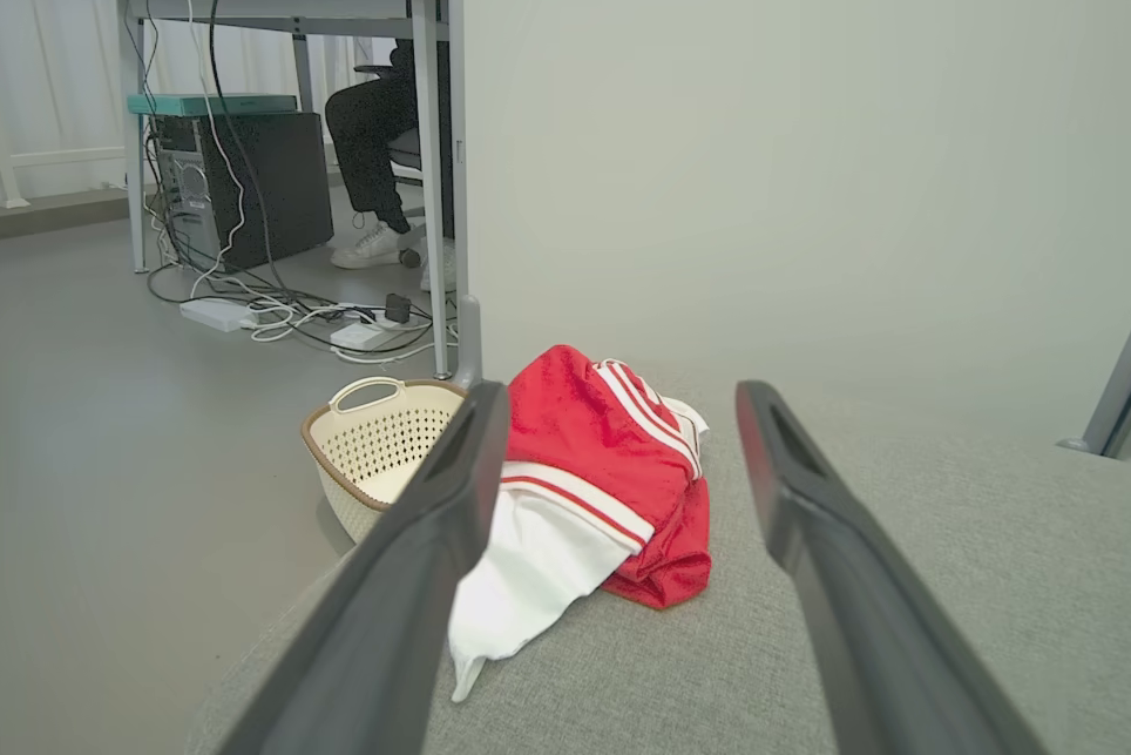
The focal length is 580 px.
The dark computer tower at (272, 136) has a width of 47.3 centimetres.
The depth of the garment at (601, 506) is 29.0 centimetres.
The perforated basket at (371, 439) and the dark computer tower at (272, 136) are 130.1 centimetres apart.
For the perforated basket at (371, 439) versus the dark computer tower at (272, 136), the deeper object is the dark computer tower.
